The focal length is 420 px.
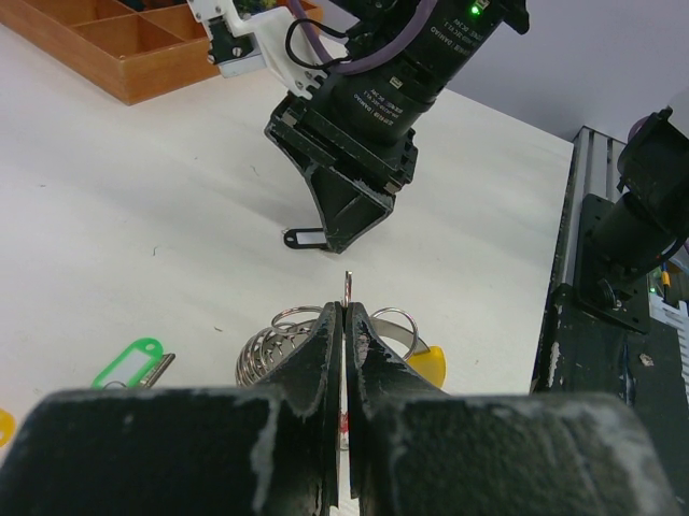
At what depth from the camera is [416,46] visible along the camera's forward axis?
227 mm

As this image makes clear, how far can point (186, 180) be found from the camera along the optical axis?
39.0 cm

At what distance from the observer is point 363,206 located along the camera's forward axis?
0.305 m

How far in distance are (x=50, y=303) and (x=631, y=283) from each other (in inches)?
19.47

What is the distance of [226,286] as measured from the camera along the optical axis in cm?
32.1

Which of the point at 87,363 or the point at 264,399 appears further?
the point at 87,363

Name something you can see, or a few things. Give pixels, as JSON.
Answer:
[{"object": "keyring", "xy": [349, 285]}]

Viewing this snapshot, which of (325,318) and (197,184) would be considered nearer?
(325,318)

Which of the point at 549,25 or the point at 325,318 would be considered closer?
the point at 325,318

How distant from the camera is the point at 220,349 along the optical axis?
286 mm

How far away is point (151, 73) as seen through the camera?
1.459 feet

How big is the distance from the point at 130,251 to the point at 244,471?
336 mm

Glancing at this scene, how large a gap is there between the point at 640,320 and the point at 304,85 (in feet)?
1.176

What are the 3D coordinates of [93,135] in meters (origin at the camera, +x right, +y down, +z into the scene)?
(-0.250, -0.117, 0.402)

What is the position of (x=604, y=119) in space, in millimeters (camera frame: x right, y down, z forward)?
(392, -213, 644)

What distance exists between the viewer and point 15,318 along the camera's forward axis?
10.58 inches

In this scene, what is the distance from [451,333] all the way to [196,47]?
0.418 m

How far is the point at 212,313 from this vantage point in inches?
11.93
